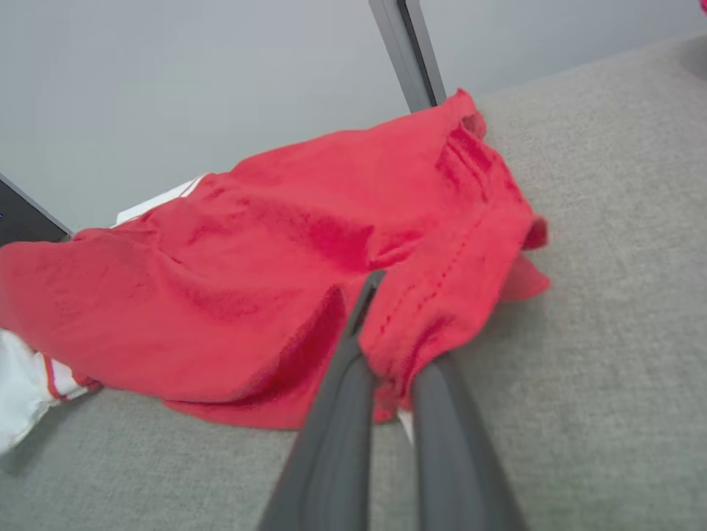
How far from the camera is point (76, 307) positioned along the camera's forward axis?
23.2 centimetres

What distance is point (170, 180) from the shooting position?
83.0 centimetres

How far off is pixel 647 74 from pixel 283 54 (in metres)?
0.523

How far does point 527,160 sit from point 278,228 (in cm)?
15.4

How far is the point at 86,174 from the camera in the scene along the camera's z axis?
881mm

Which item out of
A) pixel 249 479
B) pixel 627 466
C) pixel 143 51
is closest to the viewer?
pixel 627 466

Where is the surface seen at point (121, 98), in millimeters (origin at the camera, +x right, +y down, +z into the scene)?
(-432, -312, 708)

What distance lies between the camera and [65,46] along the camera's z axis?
0.653 metres

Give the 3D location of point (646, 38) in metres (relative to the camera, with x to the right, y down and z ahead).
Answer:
(0.399, -0.312, 0.431)

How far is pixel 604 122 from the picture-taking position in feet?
0.602

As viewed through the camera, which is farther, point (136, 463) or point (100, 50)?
point (100, 50)

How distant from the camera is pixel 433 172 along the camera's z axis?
20.6cm

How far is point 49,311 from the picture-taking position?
23.0 centimetres

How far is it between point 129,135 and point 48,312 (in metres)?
0.669

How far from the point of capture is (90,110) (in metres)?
0.744

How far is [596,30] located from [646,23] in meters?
0.062

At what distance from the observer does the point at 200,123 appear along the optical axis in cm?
70.7

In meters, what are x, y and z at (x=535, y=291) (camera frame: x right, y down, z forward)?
(0.068, 0.010, 0.128)

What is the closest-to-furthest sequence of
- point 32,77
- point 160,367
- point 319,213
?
1. point 160,367
2. point 319,213
3. point 32,77

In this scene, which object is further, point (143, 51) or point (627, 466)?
point (143, 51)

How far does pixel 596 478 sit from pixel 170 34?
75.5 cm

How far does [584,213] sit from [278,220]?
17.1 centimetres

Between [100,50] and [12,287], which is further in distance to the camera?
[100,50]
